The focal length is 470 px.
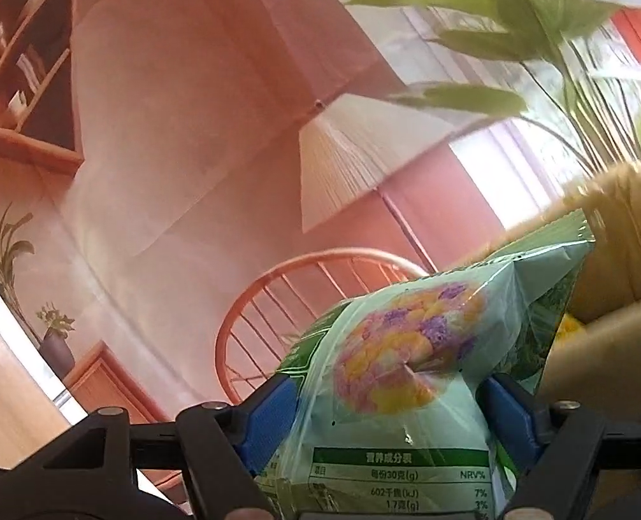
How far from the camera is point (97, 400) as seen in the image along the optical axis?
0.832m

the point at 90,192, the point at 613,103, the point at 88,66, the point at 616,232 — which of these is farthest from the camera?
the point at 90,192

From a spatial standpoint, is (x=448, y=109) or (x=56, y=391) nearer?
(x=448, y=109)

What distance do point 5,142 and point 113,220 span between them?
30.1 centimetres

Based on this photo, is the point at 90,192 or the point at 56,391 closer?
the point at 90,192

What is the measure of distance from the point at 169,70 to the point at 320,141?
0.247 m

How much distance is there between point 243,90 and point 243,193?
14.1 cm

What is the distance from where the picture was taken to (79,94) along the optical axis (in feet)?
2.151

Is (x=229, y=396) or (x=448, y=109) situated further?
(x=229, y=396)

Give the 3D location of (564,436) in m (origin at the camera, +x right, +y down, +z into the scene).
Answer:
(0.043, 0.032, 0.073)

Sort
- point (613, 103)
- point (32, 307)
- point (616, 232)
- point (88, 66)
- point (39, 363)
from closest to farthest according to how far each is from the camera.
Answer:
point (616, 232)
point (613, 103)
point (88, 66)
point (32, 307)
point (39, 363)

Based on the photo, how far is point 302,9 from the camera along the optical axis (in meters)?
0.552

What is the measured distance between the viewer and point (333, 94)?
1.892 ft

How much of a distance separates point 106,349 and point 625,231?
0.802m

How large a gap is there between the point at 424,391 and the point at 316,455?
33mm

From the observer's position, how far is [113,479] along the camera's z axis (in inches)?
2.62

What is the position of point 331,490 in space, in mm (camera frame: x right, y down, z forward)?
(1, 57, 109)

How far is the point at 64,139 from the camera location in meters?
0.688

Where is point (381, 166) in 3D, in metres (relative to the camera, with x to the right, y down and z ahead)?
(0.076, -0.119, 0.593)

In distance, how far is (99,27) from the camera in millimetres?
615

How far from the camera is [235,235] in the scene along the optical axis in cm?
66.6

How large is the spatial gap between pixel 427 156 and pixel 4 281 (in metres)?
0.832

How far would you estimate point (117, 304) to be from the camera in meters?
0.754
